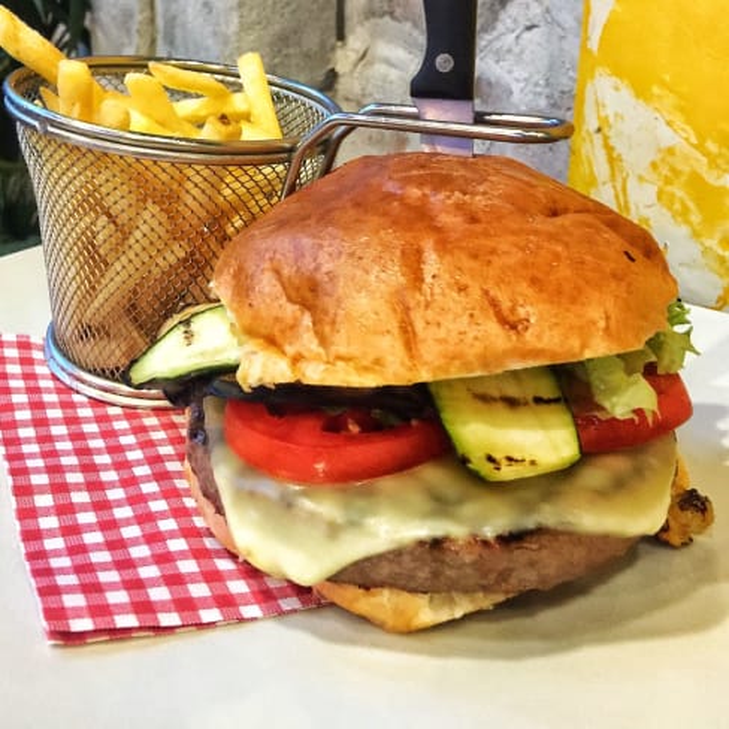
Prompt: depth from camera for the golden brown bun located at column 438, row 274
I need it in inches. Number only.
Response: 14.8

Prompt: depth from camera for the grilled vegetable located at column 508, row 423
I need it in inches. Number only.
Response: 14.8

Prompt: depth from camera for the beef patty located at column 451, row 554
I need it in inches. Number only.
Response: 14.7

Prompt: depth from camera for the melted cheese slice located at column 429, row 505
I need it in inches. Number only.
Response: 14.9

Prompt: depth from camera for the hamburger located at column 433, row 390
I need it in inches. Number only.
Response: 15.0

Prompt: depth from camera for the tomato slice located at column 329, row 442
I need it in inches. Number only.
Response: 15.0

